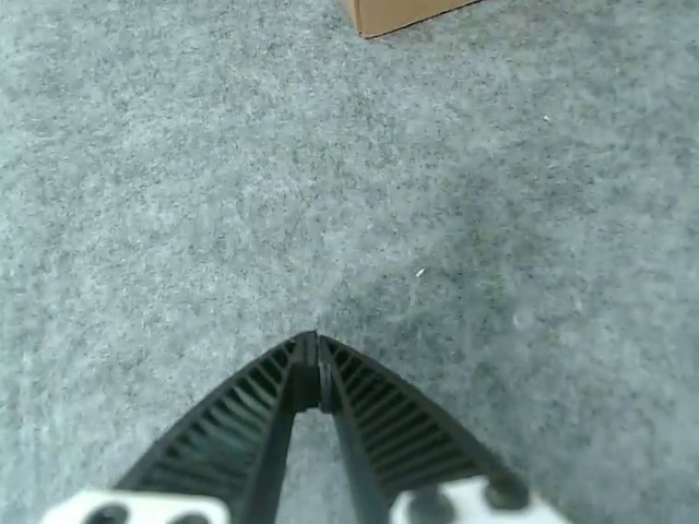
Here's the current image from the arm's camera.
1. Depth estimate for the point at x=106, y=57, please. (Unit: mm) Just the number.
229
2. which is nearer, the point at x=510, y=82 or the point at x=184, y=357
point at x=184, y=357
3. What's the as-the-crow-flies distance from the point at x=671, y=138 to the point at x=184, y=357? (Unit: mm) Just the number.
196
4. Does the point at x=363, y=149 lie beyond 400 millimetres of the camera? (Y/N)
N
